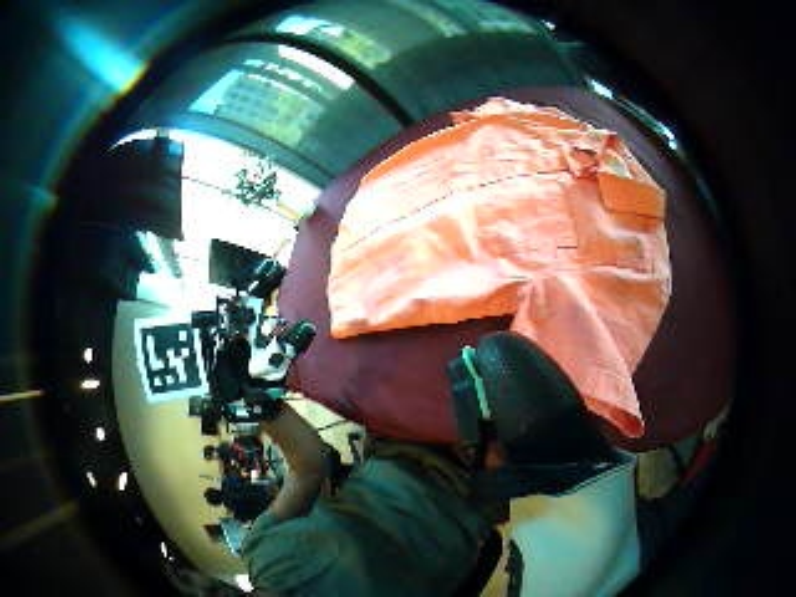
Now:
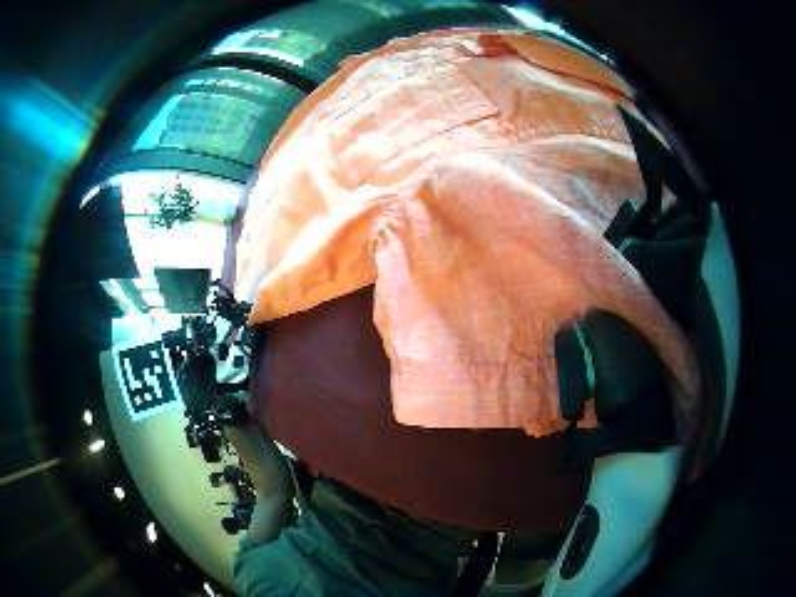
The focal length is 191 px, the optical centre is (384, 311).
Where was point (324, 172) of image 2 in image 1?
[471, 233]
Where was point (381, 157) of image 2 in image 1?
[517, 246]
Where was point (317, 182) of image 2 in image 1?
[466, 238]
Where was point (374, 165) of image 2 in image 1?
[513, 249]
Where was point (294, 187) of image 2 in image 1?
[440, 230]
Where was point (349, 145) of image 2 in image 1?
[492, 223]
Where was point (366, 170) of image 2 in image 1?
[506, 249]
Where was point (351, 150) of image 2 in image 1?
[494, 228]
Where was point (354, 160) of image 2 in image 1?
[497, 238]
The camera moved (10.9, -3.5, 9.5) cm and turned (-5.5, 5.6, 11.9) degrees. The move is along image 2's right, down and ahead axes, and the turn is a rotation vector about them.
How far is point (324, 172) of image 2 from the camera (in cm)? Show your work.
Same point in image 1: (471, 233)
Lens distortion: too large to triangulate
Estimated depth ≈ 12.4 cm
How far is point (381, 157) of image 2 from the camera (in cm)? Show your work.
Same point in image 1: (517, 246)
Lens distortion: too large to triangulate
Estimated depth ≈ 9.0 cm
